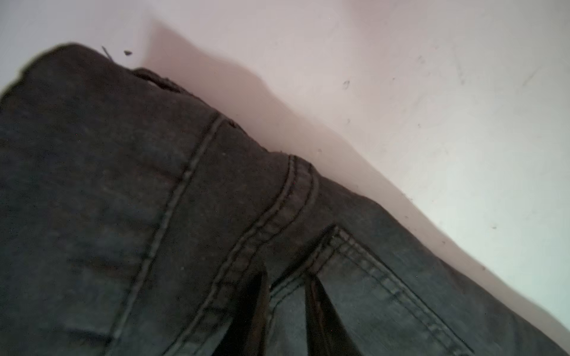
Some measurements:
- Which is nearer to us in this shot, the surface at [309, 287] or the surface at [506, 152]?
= surface at [309, 287]
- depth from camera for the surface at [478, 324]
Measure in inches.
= 4.8
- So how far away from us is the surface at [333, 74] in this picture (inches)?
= 3.9
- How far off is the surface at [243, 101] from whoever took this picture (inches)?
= 3.9
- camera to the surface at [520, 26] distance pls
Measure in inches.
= 3.8
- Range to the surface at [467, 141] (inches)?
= 4.3
